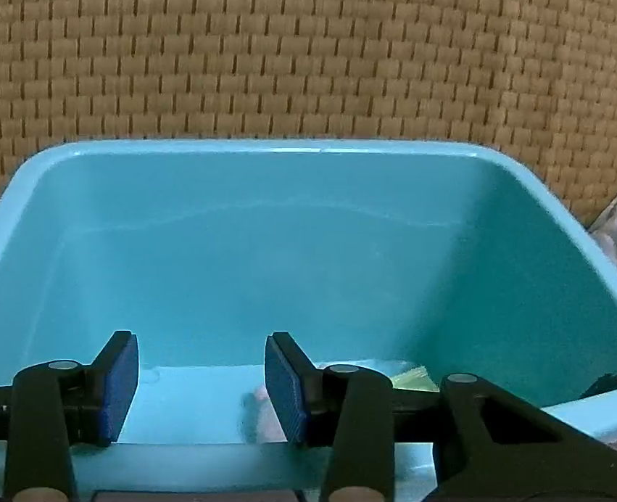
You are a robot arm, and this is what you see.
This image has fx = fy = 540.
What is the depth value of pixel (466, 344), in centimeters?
31.2 centimeters
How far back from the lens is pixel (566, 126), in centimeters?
36.1 centimeters
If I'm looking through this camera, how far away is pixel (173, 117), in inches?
12.4 inches
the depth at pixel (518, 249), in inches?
10.6 inches
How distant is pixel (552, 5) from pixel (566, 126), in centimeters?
8.7 centimeters
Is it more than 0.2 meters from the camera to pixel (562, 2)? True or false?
true
